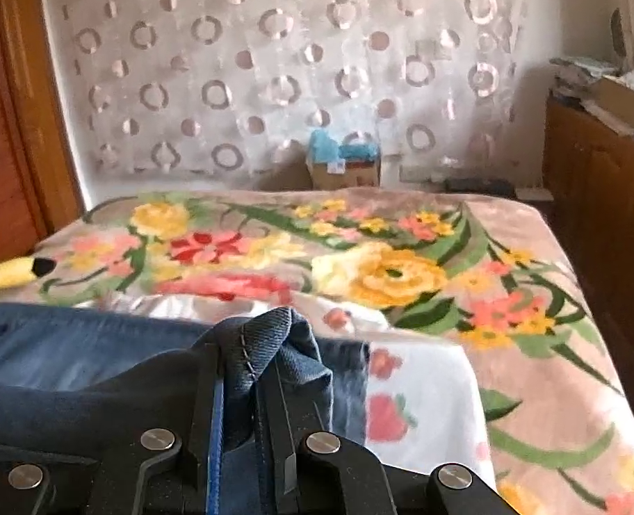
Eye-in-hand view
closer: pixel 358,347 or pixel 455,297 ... Pixel 358,347
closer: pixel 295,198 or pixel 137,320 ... Pixel 137,320
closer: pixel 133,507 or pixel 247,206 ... Pixel 133,507
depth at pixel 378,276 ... 98cm
